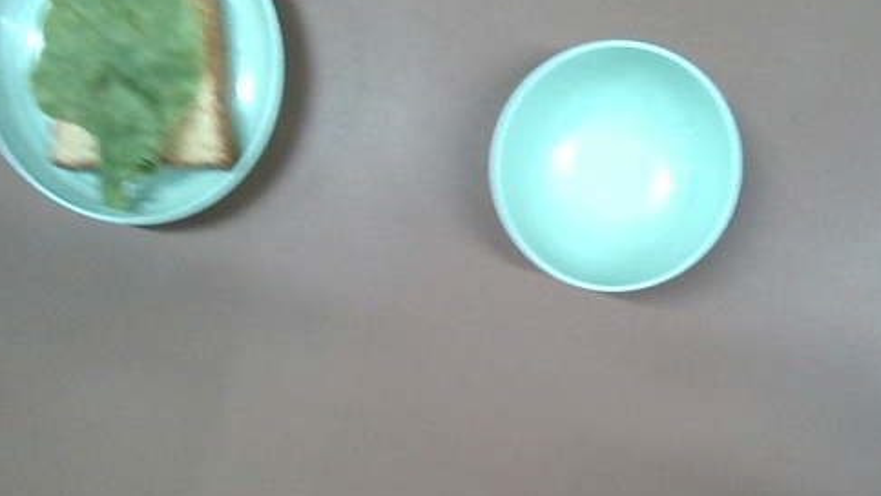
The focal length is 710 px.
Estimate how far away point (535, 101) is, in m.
0.396
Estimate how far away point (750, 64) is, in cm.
42.4
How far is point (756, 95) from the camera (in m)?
0.426
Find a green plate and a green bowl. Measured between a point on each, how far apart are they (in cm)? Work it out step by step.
Green plate: pixel (0, 73), depth: about 44.3 cm
Green bowl: pixel (619, 165), depth: about 43.1 cm
Difference across the image: about 39.3 cm
Depth difference = 44.3 - 43.1 = 1.2 cm
Straight-line distance = sqrt(difference across the image^2 + depth difference^2) = sqrt(39.3^2 + 1.2^2) = 39.3 cm
